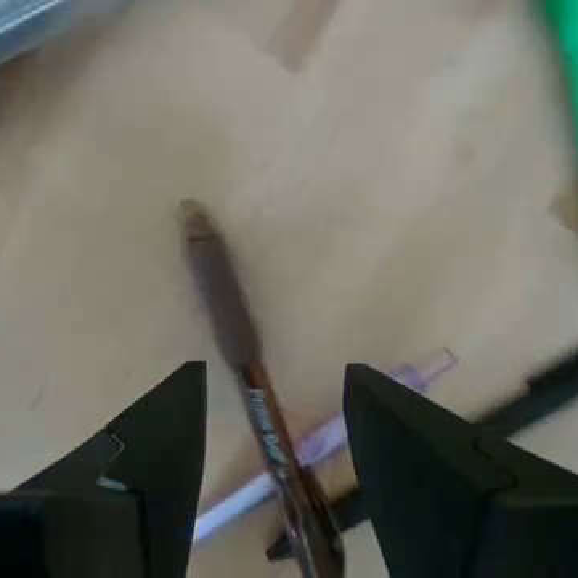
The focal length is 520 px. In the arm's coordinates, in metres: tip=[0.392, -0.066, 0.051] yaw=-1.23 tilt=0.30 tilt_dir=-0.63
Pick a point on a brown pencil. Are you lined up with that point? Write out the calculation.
Brown pencil: pixel (228, 313)
Spot straight below the gripper: (228, 334)
Offset right in the picture ≈ 0.000 m
Offset up in the picture ≈ 0.005 m
Picture right, in the arm's axes = (cos(yaw), sin(yaw)) = (cos(-1.23), sin(-1.23)) = (0.334, -0.942)
Picture up, in the arm's axes = (-sin(yaw), cos(yaw)) = (0.942, 0.334)
Move = offset right × picture right + offset up × picture up = 0.000 × (0.334, -0.942) + 0.005 × (0.942, 0.334) = (0.005, 0.002) m
New position = tip + move = (0.392, -0.066) + (0.005, 0.002) = (0.397, -0.064) m
Distance to move = √(0.005² + 0.002²) = 0.005 m
Lined up (within 0.02 m)? 0.005 < 0.02, so yes
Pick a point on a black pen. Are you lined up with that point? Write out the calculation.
Black pen: pixel (546, 398)
Spot straight below the gripper: (228, 334)
Offset right in the picture ≈ 0.112 m
Offset up in the picture ≈ -0.030 m
Picture right, in the arm's axes = (cos(yaw), sin(yaw)) = (cos(-1.23), sin(-1.23)) = (0.334, -0.942)
Picture up, in the arm's axes = (-sin(yaw), cos(yaw)) = (0.942, 0.334)
Move = offset right × picture right + offset up × picture up = 0.112 × (0.334, -0.942) + (-0.030) × (0.942, 0.334) = (0.009, -0.116) m
New position = tip + move = (0.392, -0.066) + (0.009, -0.116) = (0.401, -0.182) m
Distance to move = √(0.009² + (-0.116)²) = 0.116 m
Lined up (within 0.02 m)? 0.116 ≥ 0.02, so no
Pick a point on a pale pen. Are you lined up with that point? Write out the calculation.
Pale pen: pixel (326, 440)
Spot straight below the gripper: (228, 334)
Offset right in the picture ≈ 0.034 m
Offset up in the picture ≈ -0.040 m
Picture right, in the arm's axes = (cos(yaw), sin(yaw)) = (cos(-1.23), sin(-1.23)) = (0.334, -0.942)
Picture up, in the arm's axes = (-sin(yaw), cos(yaw)) = (0.942, 0.334)
Move = offset right × picture right + offset up × picture up = 0.034 × (0.334, -0.942) + (-0.040) × (0.942, 0.334) = (-0.026, -0.045) m
New position = tip + move = (0.392, -0.066) + (-0.026, -0.045) = (0.366, -0.111) m
Distance to move = √((-0.026)² + (-0.045)²) = 0.052 m
Lined up (within 0.02 m)? 0.052 ≥ 0.02, so no
